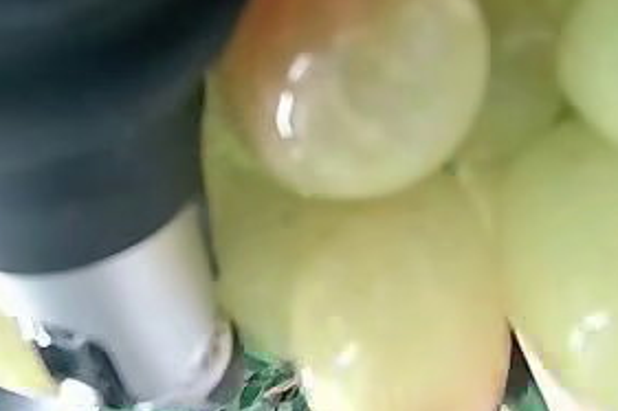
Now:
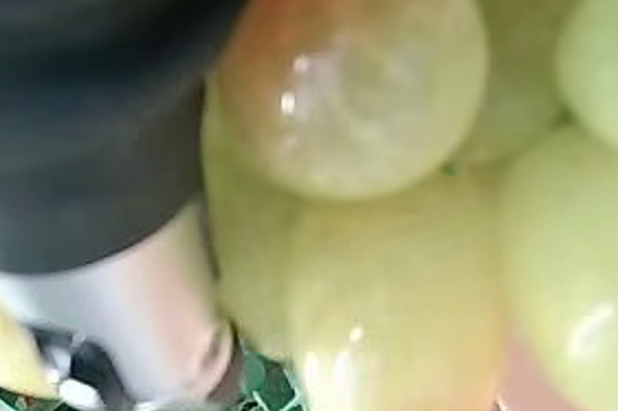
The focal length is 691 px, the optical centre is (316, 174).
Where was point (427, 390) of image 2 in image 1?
moved
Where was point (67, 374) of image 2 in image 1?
on the gripper
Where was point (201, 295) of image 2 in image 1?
on the gripper
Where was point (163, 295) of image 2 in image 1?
on the gripper
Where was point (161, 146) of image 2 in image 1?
on the gripper
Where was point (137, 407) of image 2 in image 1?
on the gripper
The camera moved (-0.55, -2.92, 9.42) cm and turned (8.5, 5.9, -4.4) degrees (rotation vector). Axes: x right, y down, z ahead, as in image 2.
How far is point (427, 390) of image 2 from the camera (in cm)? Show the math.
Same point in image 1: it moved, so can't triangulate
Depth by eye ≈ 7.8 cm
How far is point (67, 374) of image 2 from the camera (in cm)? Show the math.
Same point in image 1: it moves with the camera, so can't triangulate
Depth by eye ≈ 8.2 cm
